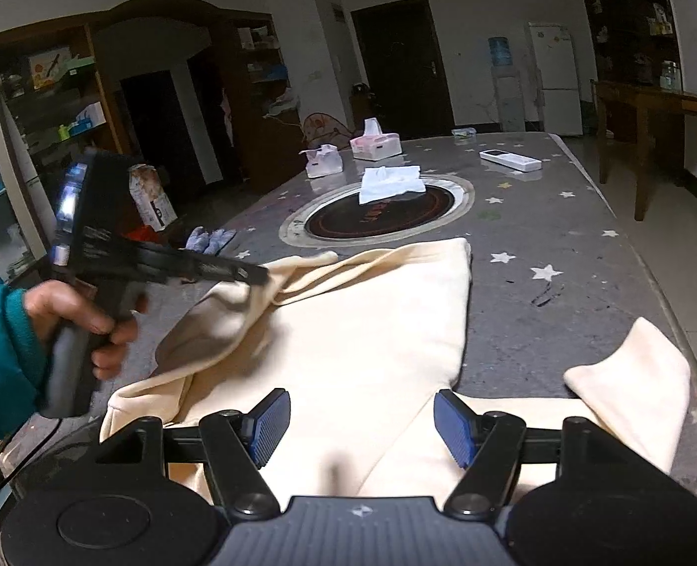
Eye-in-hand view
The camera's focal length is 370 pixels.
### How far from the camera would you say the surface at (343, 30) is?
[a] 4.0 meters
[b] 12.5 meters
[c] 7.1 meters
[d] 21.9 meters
a

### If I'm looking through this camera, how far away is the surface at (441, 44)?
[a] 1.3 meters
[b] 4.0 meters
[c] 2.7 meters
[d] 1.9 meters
b

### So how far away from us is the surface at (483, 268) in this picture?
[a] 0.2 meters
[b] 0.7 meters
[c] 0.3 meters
c

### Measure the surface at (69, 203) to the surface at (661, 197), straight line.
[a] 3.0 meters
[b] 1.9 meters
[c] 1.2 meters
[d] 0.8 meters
a

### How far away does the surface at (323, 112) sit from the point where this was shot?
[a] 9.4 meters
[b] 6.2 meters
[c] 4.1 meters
c

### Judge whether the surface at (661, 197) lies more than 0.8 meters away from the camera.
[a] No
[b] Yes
b

